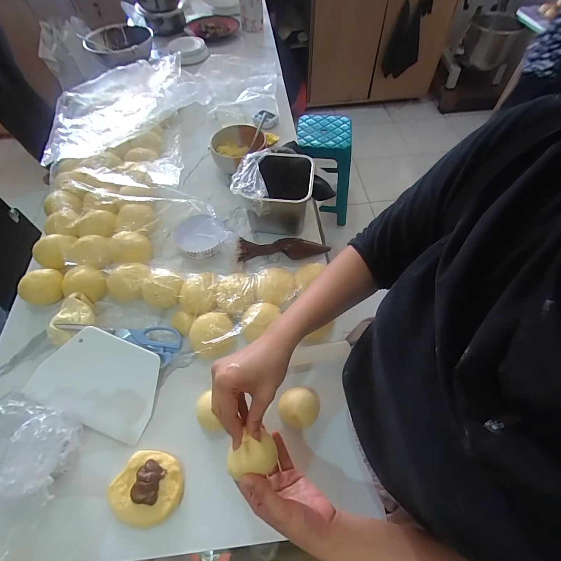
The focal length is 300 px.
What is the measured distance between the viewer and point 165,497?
0.396 meters

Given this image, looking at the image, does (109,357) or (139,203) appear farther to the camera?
(139,203)

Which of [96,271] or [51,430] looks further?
[96,271]

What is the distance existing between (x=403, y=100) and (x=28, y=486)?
2.678 metres

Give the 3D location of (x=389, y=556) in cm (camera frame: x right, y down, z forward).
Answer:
(10.8, 27.2, 30.0)

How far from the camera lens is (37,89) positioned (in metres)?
1.746

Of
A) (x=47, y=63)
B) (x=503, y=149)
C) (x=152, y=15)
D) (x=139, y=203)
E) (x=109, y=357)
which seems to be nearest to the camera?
(x=503, y=149)

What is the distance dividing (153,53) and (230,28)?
0.989 feet

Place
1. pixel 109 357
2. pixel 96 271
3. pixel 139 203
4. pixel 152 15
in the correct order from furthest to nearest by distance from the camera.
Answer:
1. pixel 152 15
2. pixel 139 203
3. pixel 96 271
4. pixel 109 357

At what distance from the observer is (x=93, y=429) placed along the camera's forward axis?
1.464ft

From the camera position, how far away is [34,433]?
1.027ft

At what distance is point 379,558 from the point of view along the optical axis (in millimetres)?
300

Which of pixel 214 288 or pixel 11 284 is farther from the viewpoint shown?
pixel 11 284

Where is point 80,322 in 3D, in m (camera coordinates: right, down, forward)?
(-0.332, 0.069, 0.505)

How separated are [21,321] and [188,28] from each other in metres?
1.147

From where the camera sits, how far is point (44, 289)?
54.3 centimetres

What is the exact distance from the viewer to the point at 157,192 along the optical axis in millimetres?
606

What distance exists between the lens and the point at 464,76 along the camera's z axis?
1990 millimetres

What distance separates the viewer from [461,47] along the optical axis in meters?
1.917

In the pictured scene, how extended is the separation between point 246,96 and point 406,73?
168.3 centimetres

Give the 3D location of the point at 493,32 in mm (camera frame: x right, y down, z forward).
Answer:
(1191, -1390, 1701)

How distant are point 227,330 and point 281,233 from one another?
0.252 metres

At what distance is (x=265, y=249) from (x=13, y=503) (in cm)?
47.0
